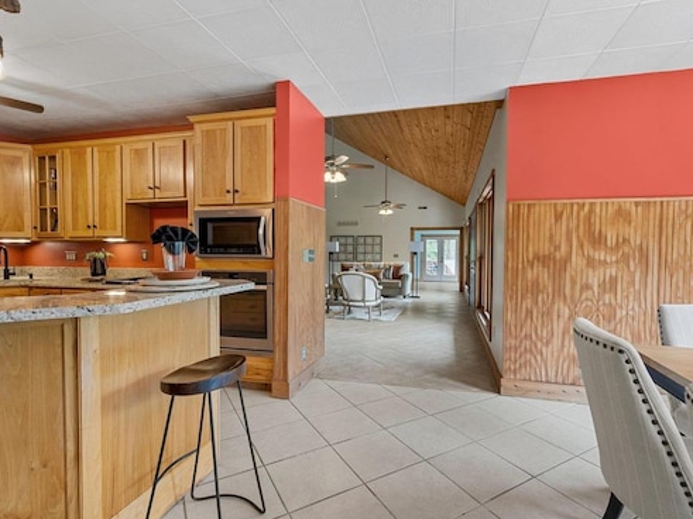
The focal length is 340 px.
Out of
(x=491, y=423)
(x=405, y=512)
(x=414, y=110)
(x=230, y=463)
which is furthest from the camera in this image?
(x=414, y=110)

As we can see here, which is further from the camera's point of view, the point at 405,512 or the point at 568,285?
the point at 568,285

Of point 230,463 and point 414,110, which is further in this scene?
point 414,110

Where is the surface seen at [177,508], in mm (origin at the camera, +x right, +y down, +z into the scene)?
(-779, 1158, 1663)

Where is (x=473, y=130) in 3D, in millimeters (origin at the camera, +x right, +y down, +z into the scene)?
(1761, -1775, 4556)

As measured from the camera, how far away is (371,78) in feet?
9.09

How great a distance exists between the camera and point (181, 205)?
3855mm

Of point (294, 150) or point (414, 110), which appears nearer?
point (294, 150)

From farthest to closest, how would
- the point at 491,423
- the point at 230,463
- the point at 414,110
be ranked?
the point at 414,110, the point at 491,423, the point at 230,463

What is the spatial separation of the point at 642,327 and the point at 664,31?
206 centimetres

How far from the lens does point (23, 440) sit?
1.27m

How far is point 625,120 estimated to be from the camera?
2.55 m

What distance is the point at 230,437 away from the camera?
226cm

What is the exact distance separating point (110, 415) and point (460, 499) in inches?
62.7

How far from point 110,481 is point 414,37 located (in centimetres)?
280

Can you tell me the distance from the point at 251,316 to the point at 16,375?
1.74 metres

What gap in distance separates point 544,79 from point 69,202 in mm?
4783

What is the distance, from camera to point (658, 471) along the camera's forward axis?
39.3 inches

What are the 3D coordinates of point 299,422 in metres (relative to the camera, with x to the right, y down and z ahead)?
(-0.31, 1.14, 2.45)

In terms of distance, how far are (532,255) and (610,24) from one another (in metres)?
1.62

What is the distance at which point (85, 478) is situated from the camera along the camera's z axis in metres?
1.30

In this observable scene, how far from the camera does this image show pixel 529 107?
9.06 ft

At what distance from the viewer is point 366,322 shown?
232 inches
